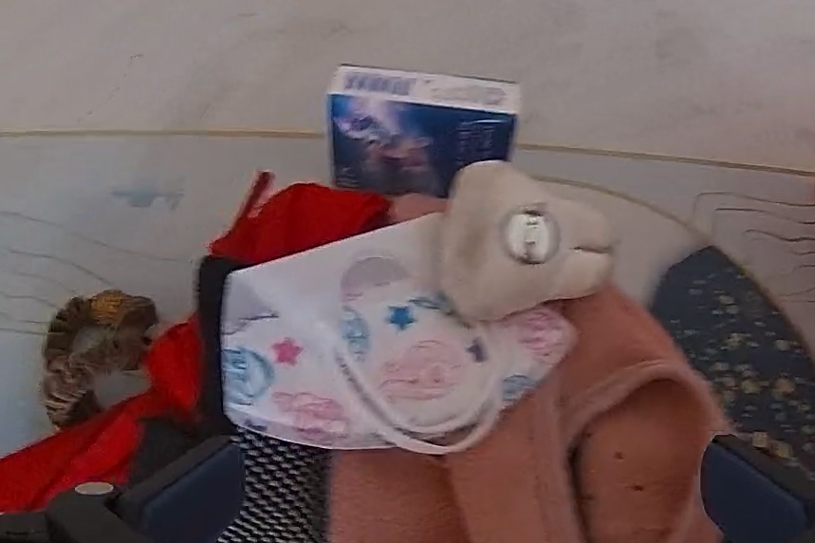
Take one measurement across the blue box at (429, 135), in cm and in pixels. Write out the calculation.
Actual span ≈ 7.3 cm
Edges: (328, 126), (512, 144)
Span in pixels = √((512 − 328)² + (144 − 126)²) = 185 px
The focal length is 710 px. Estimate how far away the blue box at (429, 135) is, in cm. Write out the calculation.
Distance from the camera = focal length × actual span ÷ span in pixels = 710 × 7.3 ÷ 185 = 28.0 cm
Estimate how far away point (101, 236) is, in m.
0.275
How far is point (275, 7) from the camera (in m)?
0.386
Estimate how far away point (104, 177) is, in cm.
29.5
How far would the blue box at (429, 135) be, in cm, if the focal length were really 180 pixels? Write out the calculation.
Distance from the camera = focal length × actual span ÷ span in pixels = 180 × 7.3 ÷ 185 = 7.1 cm
